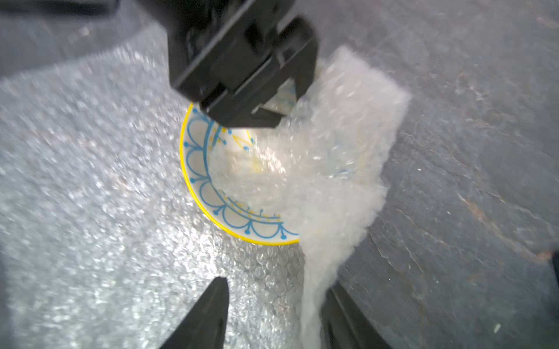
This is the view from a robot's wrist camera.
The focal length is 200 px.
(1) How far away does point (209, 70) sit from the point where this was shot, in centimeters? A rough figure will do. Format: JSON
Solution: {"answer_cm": 8}
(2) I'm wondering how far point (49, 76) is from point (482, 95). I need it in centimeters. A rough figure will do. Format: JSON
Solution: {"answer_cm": 45}
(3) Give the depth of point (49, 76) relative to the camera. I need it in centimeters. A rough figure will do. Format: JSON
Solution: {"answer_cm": 18}
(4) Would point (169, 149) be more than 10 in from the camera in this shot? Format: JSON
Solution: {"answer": false}
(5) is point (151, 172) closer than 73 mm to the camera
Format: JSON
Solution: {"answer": false}
